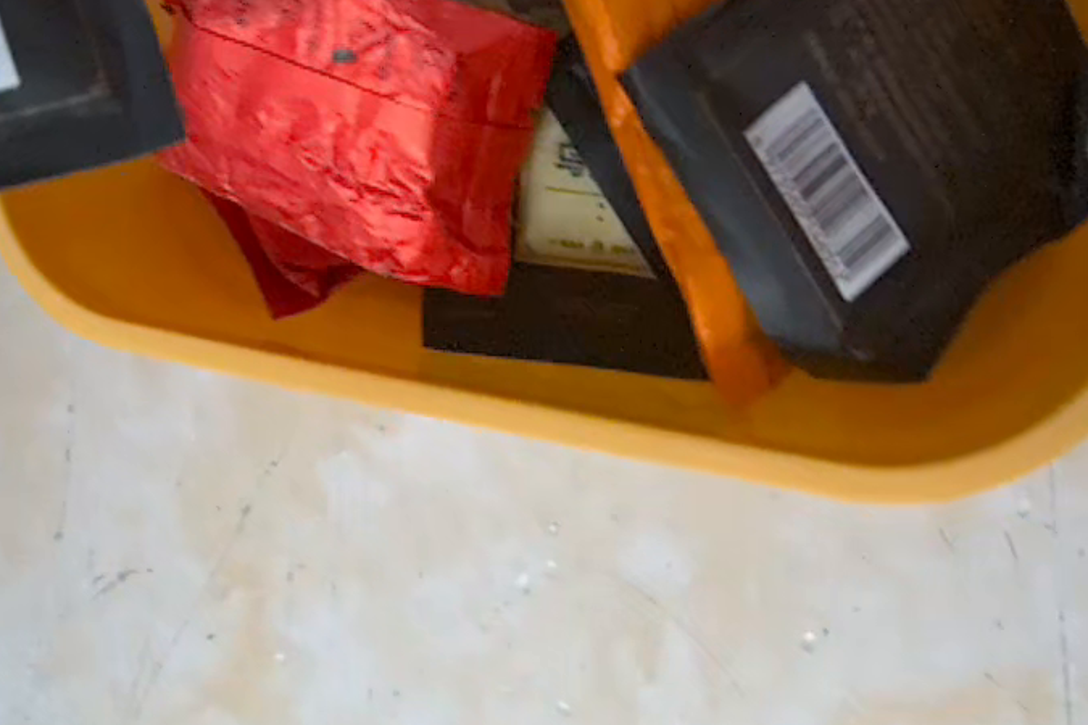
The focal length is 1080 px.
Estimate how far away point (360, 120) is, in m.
0.219
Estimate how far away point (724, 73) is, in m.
0.199
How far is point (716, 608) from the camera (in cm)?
25.5
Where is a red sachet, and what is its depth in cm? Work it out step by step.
Pixel: (357, 94)
Opposite edges: (180, 24), (517, 171)
Size in pixels = sqrt((517 - 180)**2 + (171 - 24)**2) = 368 px
Physical size ~ 7.4 cm
Depth = focal length * physical size / size in pixels = 1080 * 7.4 / 368 = 21.7 cm
